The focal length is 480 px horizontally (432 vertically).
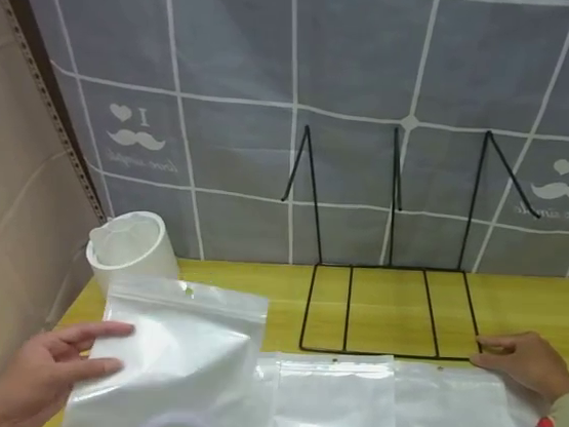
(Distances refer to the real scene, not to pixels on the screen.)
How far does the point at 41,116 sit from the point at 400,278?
2.200 feet

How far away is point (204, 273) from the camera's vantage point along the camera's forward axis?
0.818 metres

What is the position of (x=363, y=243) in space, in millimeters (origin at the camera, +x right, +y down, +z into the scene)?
(129, 55, 778)

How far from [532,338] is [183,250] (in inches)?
23.02

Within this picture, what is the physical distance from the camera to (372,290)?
756mm

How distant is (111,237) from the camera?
0.723 metres

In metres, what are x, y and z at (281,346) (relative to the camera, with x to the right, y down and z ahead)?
(-0.005, 0.209, 0.661)

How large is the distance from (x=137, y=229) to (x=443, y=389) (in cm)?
50.3

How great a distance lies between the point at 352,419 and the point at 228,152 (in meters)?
0.445

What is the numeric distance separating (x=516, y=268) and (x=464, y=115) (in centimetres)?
31.7

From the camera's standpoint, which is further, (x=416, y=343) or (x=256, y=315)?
(x=416, y=343)

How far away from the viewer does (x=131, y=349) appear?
456mm

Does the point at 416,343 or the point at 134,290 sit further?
the point at 416,343

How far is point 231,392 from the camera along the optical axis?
463 mm

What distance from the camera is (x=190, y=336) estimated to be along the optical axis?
17.92 inches

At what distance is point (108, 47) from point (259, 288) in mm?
425

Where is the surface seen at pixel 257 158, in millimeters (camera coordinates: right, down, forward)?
(-38, -88, 722)

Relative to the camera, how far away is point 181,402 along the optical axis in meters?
0.451

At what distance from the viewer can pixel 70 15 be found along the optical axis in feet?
2.206

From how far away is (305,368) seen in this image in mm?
618
